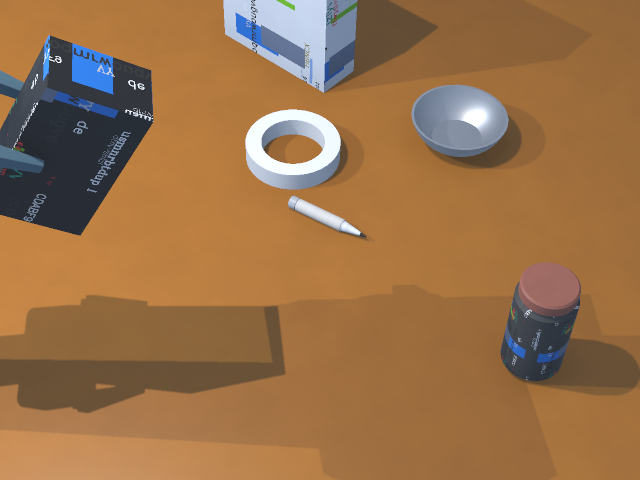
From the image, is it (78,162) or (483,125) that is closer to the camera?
(78,162)

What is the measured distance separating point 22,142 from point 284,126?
0.487 m

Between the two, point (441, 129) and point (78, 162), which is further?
point (441, 129)

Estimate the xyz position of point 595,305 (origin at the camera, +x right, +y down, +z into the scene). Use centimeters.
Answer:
(29.7, 7.1, 120.4)

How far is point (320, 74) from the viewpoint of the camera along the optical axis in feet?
4.617

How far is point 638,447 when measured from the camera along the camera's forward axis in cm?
108.7

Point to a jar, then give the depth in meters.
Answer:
[540, 321], 1.059 meters

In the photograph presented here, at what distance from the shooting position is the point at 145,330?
117.0 centimetres

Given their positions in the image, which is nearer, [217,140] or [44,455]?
[44,455]

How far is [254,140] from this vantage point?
133.0 cm

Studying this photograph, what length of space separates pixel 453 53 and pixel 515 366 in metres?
0.520

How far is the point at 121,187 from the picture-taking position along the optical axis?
1307mm

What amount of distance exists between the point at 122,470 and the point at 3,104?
557 millimetres

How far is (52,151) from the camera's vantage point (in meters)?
0.934

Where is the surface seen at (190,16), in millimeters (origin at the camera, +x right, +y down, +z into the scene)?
(-177, -305, 1525)

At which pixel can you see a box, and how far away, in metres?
[73,134], 0.922 metres

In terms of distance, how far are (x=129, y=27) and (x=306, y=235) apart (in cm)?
44.4

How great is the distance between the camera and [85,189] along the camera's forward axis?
974 millimetres

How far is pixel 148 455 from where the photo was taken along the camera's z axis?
42.15 inches
